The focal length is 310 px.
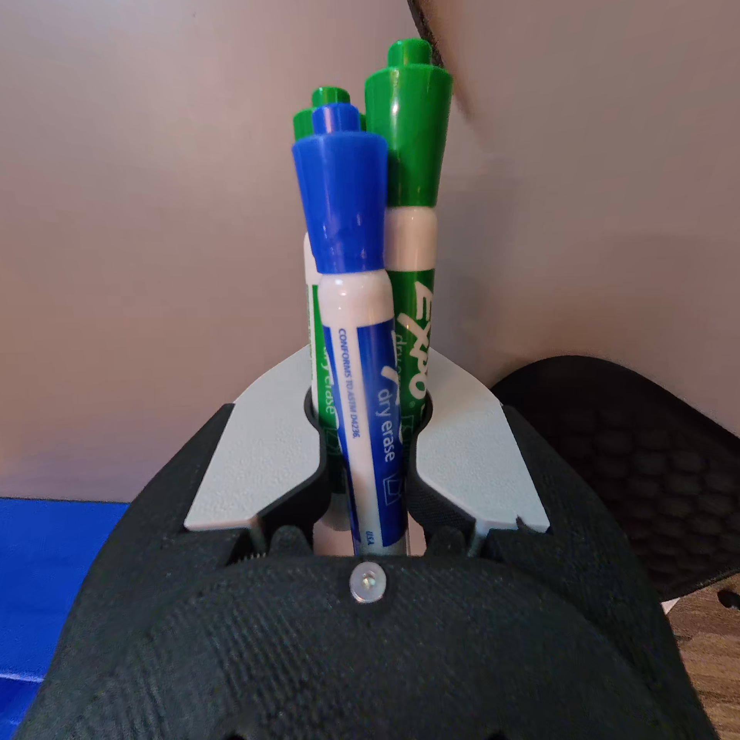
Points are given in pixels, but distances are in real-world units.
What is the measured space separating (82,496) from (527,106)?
0.367 metres

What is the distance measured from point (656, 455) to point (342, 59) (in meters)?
0.211

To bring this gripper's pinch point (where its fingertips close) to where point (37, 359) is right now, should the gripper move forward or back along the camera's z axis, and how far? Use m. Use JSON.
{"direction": "forward", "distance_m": 0.042}

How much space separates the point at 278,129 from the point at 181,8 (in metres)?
0.046

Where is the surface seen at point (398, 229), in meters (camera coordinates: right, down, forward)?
(0.006, -0.032, 0.070)

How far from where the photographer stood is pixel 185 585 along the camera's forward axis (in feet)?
0.172

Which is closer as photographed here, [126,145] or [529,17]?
[529,17]

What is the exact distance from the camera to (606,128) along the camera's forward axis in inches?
4.35

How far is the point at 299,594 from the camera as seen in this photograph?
1.90 inches

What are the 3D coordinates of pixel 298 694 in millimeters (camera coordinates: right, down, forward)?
(-9, 41, 39)

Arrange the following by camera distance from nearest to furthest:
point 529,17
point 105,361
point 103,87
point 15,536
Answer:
point 529,17 < point 103,87 < point 105,361 < point 15,536

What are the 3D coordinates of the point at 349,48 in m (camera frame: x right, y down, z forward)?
(-0.007, -0.112, 0.108)

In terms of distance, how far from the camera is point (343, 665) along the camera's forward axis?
0.041 meters

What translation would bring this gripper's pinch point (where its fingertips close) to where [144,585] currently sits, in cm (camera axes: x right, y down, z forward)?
(-3.8, 4.5, -9.2)

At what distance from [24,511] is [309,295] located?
1.046 feet

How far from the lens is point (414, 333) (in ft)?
0.266

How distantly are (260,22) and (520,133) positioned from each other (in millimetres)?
99

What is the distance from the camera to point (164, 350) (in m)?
0.174

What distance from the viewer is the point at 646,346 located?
143mm

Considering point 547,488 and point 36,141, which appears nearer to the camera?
point 547,488

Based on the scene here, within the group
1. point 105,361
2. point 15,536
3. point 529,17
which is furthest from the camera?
point 15,536

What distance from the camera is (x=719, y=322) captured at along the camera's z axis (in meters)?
0.134

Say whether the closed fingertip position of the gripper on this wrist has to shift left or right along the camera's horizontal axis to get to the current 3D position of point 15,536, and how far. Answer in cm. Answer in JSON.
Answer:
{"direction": "left", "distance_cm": 24.5}

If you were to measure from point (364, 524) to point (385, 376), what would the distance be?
0.148ft

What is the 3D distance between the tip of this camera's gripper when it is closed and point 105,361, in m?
0.159

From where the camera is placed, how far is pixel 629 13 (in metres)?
0.097

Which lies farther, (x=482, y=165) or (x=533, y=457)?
(x=482, y=165)
